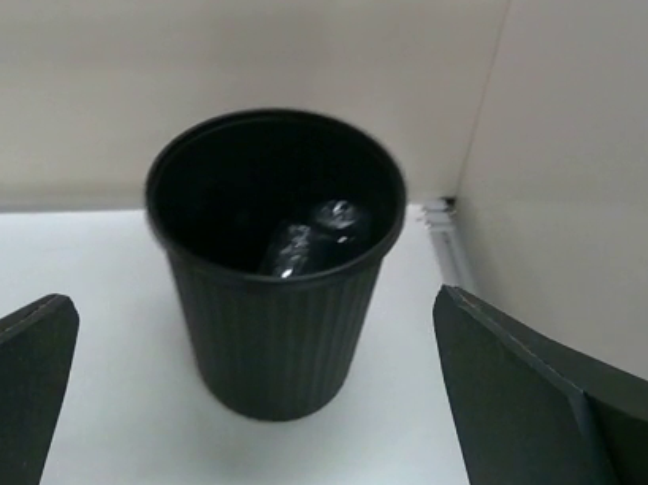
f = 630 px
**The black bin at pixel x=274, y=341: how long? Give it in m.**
roughly 0.313 m

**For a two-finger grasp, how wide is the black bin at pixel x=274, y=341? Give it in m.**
roughly 0.207 m

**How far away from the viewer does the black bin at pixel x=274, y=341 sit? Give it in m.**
roughly 0.559 m

